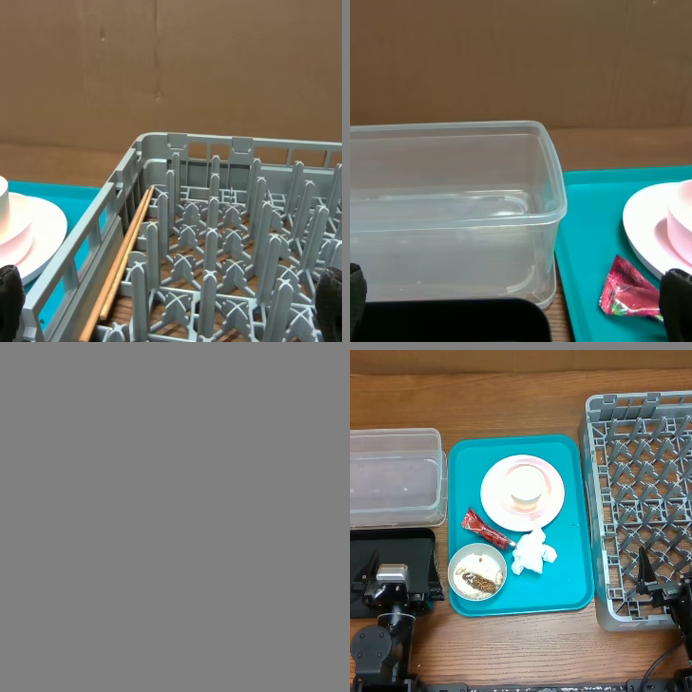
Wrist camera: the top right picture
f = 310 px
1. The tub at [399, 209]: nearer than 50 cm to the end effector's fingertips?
Yes
